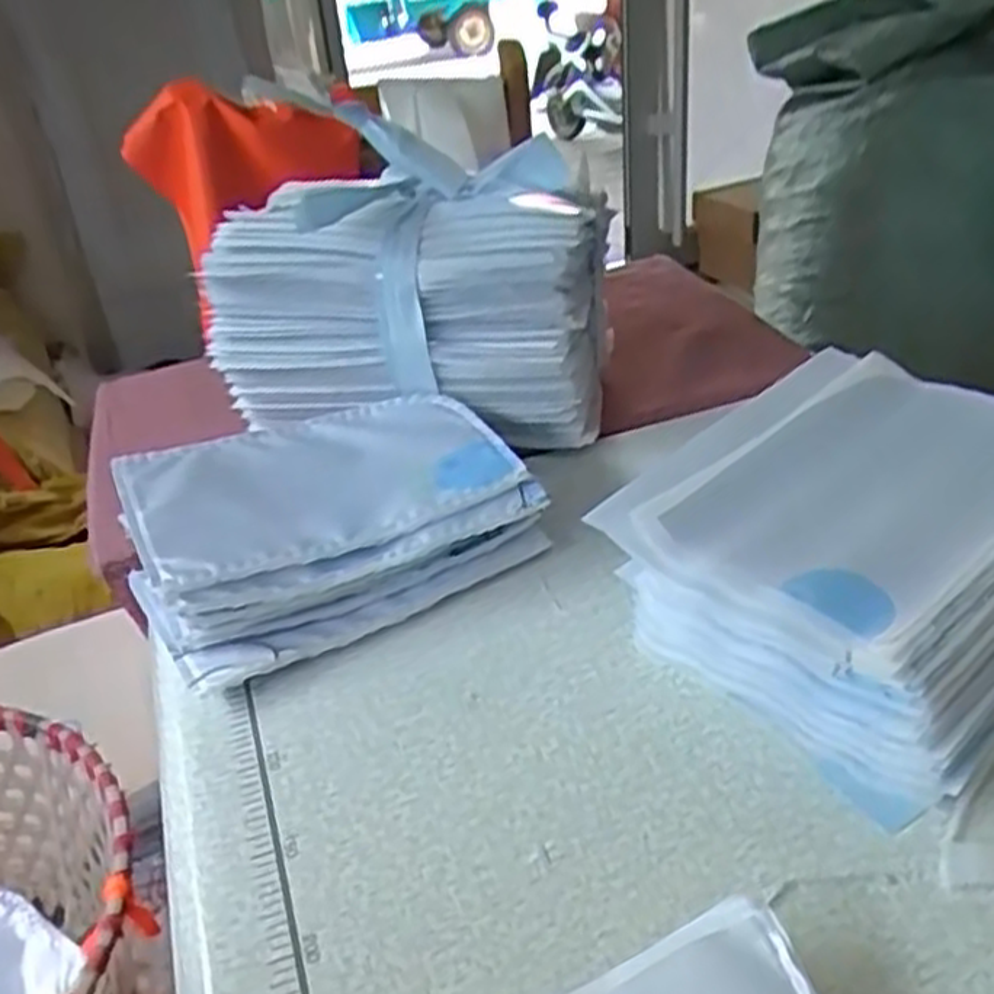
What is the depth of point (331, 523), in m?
0.54
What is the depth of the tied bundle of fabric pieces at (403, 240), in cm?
63.5
